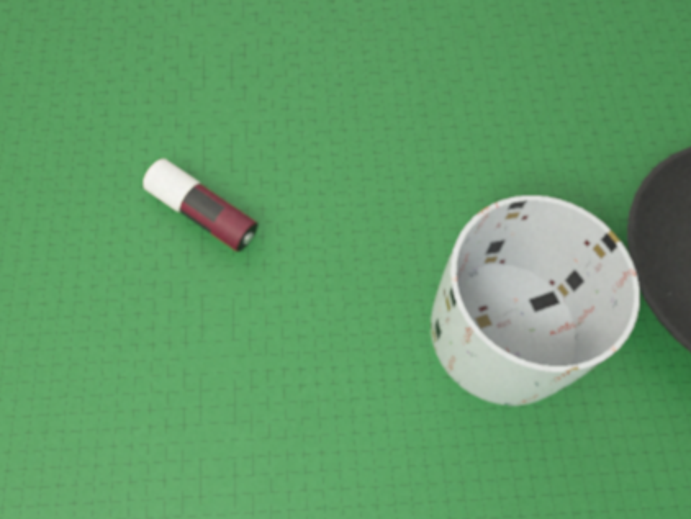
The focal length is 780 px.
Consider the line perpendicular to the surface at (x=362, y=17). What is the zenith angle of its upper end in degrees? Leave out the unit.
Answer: 0
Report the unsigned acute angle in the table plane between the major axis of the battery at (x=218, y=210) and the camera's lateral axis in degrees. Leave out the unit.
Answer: 35
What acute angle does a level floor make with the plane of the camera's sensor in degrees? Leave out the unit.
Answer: 23
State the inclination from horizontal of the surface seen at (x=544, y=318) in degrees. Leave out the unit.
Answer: 0
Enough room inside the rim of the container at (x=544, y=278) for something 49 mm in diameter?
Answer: Yes
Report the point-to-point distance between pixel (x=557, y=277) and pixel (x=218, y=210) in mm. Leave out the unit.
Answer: 194
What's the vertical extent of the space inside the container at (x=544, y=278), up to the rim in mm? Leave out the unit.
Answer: 77
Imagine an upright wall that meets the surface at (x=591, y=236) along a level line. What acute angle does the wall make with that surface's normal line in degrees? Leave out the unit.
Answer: 90
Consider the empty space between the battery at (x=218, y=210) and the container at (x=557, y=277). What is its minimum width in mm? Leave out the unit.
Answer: 109
